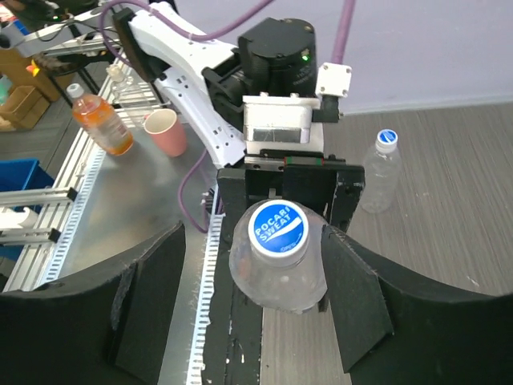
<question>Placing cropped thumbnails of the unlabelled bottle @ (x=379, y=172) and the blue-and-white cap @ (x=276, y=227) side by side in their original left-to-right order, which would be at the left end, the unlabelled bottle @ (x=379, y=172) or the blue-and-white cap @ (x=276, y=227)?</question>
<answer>the blue-and-white cap</answer>
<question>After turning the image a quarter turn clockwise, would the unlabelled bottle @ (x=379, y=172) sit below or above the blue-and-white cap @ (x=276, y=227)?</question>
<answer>below</answer>
